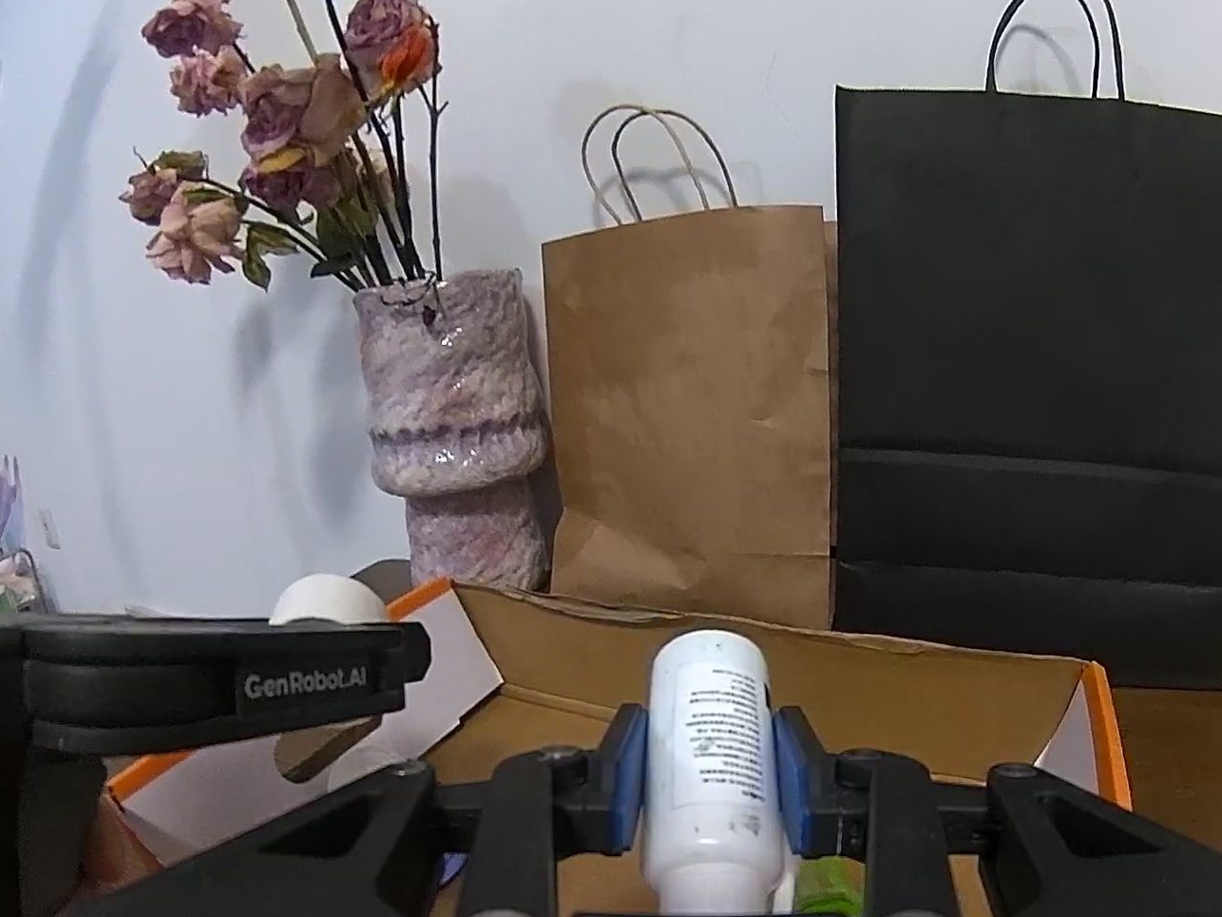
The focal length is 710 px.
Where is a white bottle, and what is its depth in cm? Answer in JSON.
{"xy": [711, 857], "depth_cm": 10.3}
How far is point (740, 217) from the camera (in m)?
0.396
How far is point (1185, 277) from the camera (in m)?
0.280
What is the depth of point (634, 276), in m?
0.433
